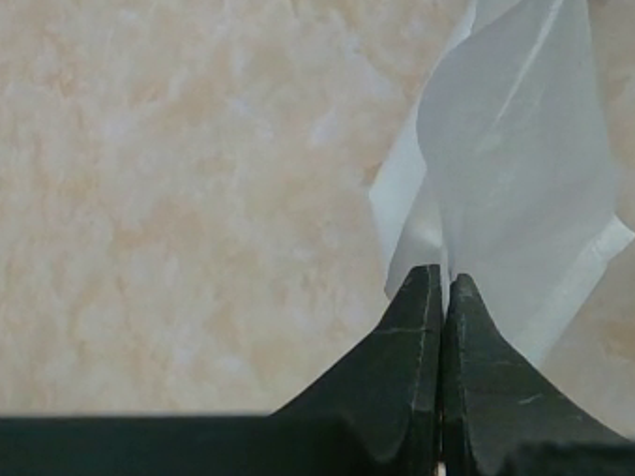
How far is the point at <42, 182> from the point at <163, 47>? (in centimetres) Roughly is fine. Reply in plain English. 15 cm or so.
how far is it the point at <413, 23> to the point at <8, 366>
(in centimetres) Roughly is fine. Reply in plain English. Straight line: 41 cm.
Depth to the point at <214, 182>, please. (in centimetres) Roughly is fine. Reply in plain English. That's 49 cm.
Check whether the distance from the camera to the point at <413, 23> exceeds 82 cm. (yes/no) no
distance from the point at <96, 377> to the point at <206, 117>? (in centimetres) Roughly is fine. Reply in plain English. ~19 cm
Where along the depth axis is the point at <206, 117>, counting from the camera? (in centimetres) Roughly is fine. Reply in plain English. It's 50 cm away.
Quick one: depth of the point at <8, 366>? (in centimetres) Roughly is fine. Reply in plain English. Close to 60 cm.
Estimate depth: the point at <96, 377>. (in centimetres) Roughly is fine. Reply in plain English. The point at <96, 377> sits about 53 cm away.
